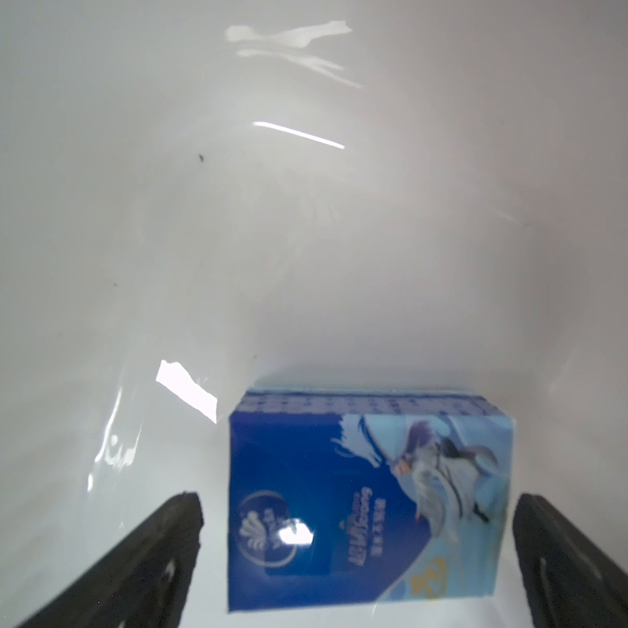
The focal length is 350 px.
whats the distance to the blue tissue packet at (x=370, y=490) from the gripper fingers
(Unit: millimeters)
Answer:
The fingertips are 8 millimeters from the blue tissue packet at (x=370, y=490).
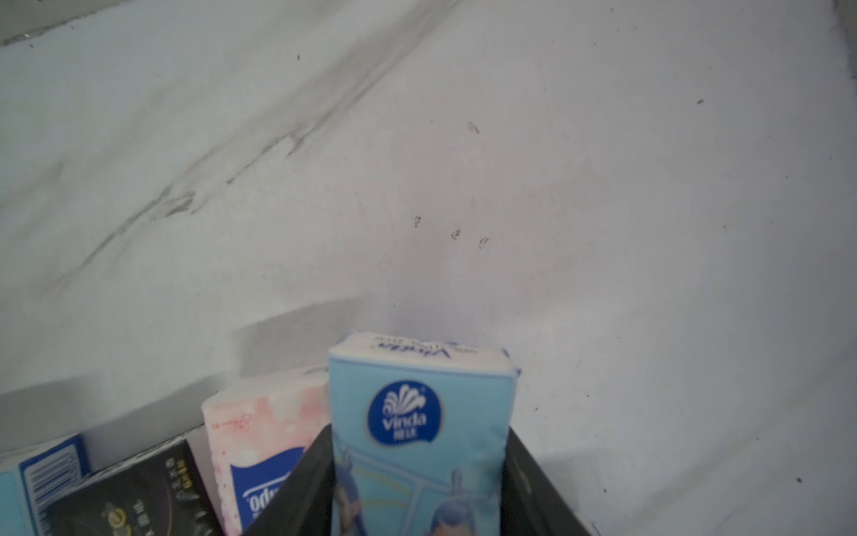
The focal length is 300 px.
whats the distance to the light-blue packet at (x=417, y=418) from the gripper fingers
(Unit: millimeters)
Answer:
The fingertips are 29 millimeters from the light-blue packet at (x=417, y=418).
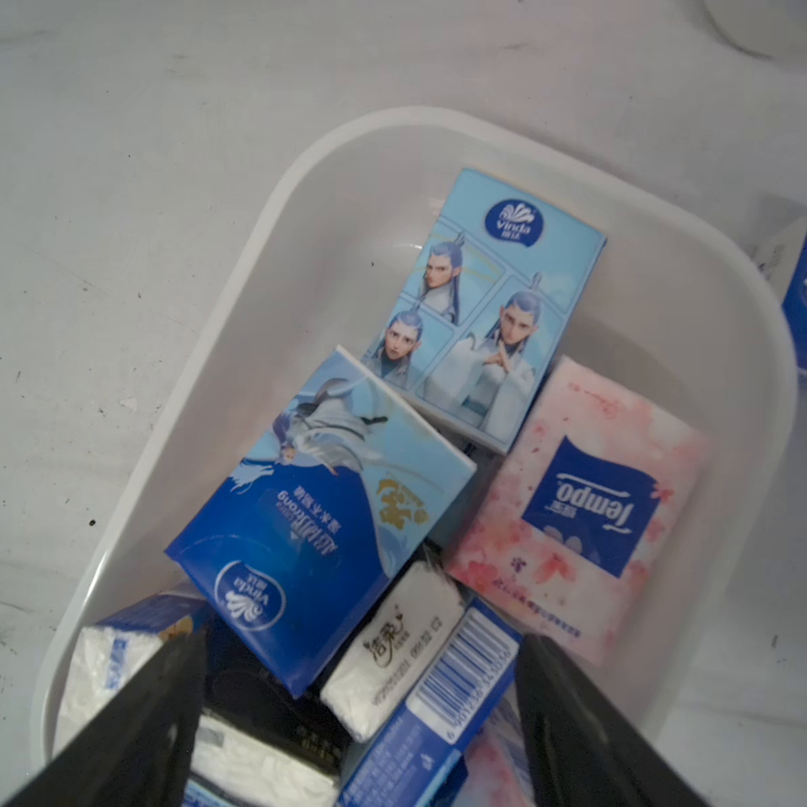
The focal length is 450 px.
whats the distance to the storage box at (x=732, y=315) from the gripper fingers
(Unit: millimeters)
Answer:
The fingertips are 138 millimeters from the storage box at (x=732, y=315).
